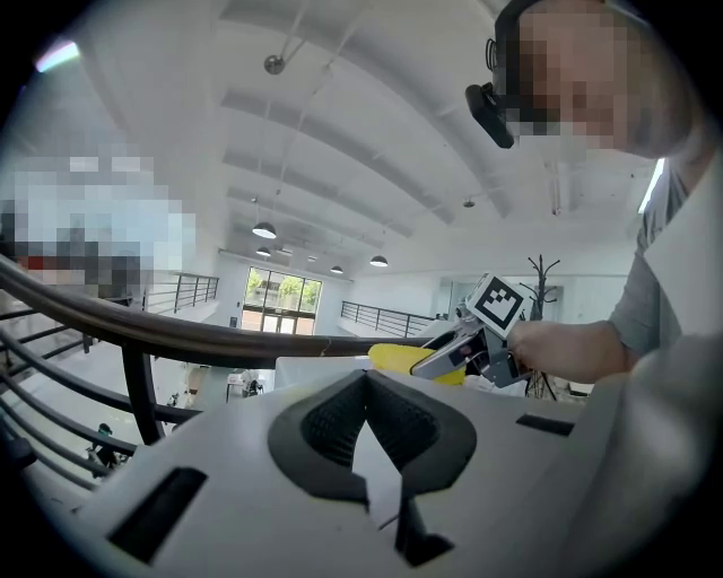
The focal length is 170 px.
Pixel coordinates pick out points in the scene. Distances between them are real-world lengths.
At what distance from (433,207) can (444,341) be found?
434.5 cm

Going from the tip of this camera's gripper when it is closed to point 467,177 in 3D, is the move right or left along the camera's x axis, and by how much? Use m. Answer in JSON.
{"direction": "right", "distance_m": 1.904}

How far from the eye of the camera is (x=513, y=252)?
3.246m

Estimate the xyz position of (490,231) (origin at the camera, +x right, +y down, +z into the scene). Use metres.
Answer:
(3.262, -1.443, 3.662)

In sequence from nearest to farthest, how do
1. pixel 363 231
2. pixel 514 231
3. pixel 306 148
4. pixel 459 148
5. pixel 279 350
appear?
pixel 279 350, pixel 459 148, pixel 306 148, pixel 514 231, pixel 363 231

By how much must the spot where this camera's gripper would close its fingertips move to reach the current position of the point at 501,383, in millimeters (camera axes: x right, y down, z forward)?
(185, 80, 72)

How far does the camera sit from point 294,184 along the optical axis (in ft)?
11.325

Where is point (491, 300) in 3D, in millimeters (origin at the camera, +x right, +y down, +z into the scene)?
(161, 16, 184)

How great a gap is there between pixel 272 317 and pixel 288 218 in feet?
12.723

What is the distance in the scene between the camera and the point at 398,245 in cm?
582.4

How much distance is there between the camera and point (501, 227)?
11.384 ft

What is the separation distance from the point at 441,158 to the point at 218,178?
4.837 m

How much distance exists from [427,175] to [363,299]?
4.618 metres

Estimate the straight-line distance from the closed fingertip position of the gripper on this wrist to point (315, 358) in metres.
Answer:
0.246

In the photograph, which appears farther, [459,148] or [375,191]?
[375,191]

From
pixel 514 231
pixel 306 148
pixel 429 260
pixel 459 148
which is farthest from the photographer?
pixel 429 260

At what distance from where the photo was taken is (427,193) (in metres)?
3.544

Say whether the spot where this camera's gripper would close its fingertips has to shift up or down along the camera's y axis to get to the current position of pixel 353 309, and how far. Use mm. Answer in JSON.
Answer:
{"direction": "down", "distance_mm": 783}

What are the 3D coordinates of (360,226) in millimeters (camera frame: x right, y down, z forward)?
(-79, -2005, 5325)

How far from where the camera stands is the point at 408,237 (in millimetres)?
5461

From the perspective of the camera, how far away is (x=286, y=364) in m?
0.261

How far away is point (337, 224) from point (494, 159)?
4.529 m

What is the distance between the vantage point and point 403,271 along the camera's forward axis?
218.14 inches

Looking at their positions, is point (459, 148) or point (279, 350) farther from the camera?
point (459, 148)

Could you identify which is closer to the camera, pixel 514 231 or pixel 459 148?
pixel 459 148

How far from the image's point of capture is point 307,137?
225.4 centimetres

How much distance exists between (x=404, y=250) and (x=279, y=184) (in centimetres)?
421.4
